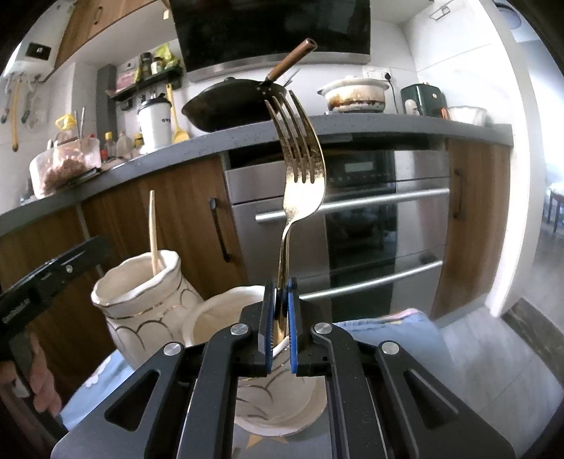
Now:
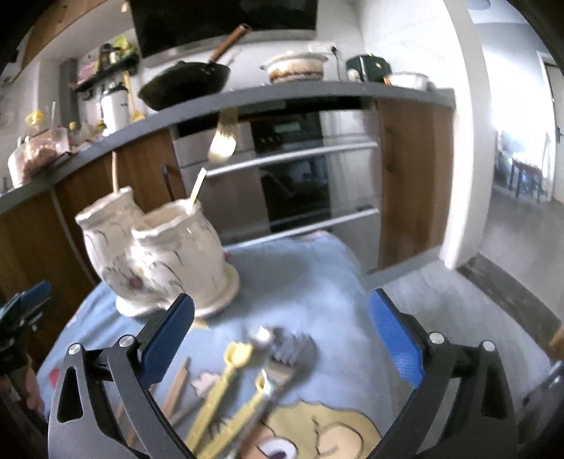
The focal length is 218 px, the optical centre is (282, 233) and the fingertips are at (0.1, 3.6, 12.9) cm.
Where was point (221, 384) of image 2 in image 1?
out of view
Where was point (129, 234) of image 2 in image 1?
[179, 338]
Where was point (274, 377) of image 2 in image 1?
out of view
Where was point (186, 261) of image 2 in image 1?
[279, 395]
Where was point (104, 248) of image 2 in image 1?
[137, 351]
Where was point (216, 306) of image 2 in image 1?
[300, 425]
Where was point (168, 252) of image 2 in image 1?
[253, 389]
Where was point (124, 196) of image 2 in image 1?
[169, 276]
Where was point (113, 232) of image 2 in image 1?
[152, 332]
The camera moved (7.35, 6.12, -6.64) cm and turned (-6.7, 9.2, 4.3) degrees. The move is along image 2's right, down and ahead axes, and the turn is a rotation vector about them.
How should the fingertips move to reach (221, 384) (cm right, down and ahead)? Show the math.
In image 1: out of view, so can't triangulate
Estimated depth ~ 14.1 cm
Right of the camera ~ -5.0 cm
Down from the camera ~ 12.4 cm
Offset = (right, down, depth) - fingertips = (-5.0, 12.4, 14.1) - (0.1, 3.6, 12.9) = (-5.1, 8.8, 1.2) cm
Is that point where the fingertips would close? no
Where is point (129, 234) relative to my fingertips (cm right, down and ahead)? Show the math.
In image 1: (179, 338)
Lens distortion: too large to triangulate
Estimated depth ~ 18.5 cm
Right of the camera ~ -15.8 cm
Down from the camera ~ 0.1 cm
Offset = (right, down, depth) - fingertips = (-15.8, 0.1, 18.5) - (0.1, 3.6, 12.9) = (-15.9, -3.5, 5.6) cm
Is that point where the fingertips would close? no
